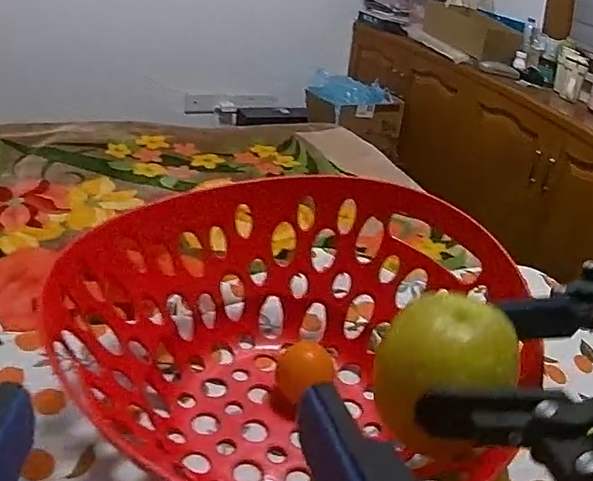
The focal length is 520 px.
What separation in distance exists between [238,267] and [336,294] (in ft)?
0.247

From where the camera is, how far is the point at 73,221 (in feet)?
2.982

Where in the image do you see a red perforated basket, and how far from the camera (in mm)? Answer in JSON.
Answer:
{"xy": [174, 279], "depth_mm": 301}

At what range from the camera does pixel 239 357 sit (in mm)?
320

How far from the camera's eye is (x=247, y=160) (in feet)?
4.109

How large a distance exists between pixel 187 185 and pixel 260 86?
1257 mm

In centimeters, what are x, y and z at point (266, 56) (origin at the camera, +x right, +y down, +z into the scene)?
(-10.3, -80.3, 215.5)

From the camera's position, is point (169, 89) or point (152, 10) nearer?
point (152, 10)

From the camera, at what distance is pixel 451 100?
5.734ft

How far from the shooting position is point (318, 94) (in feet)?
6.393

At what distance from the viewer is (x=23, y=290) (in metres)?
0.706

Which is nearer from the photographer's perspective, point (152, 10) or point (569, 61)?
point (569, 61)

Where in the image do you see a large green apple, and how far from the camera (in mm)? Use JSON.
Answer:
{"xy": [441, 360], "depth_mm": 174}

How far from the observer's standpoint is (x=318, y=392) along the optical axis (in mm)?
115

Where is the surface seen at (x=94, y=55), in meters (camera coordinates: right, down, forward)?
(-0.766, -0.745, 1.826)

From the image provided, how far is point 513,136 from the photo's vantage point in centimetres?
152.1

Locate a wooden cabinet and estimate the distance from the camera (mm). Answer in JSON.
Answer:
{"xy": [509, 155], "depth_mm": 1542}

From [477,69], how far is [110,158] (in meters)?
1.247

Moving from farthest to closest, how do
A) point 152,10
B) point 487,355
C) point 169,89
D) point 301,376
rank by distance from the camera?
1. point 169,89
2. point 152,10
3. point 301,376
4. point 487,355

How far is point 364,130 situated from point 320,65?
0.541 meters
